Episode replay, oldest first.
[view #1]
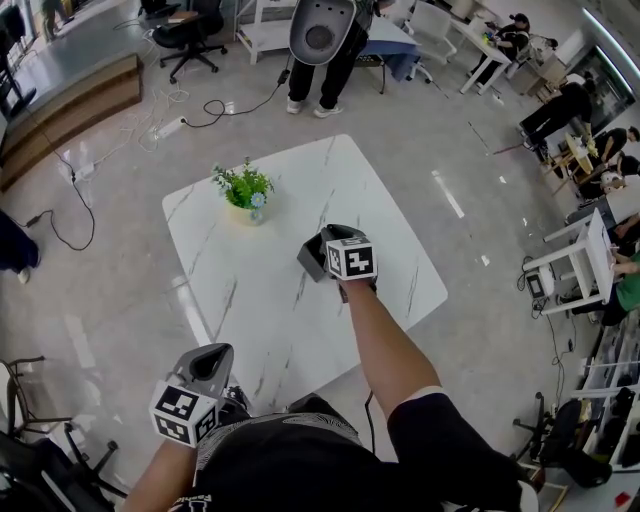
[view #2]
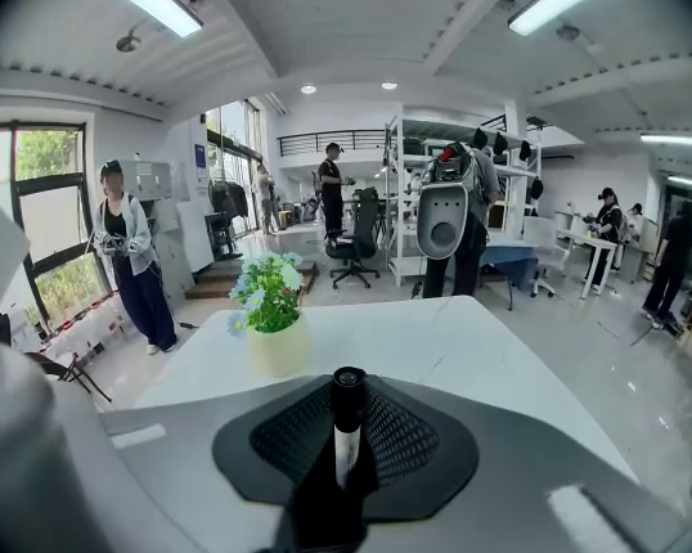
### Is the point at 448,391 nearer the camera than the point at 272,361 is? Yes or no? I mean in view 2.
yes

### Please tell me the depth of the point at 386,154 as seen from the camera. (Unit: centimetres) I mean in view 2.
roughly 221.4 cm

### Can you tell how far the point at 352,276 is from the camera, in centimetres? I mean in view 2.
roughly 256.1 cm

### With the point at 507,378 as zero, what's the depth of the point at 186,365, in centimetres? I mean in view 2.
roughly 6.6 cm

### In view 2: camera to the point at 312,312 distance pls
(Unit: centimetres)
roughly 44.8 cm

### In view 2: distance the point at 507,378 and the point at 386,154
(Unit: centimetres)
roughly 263.0 cm

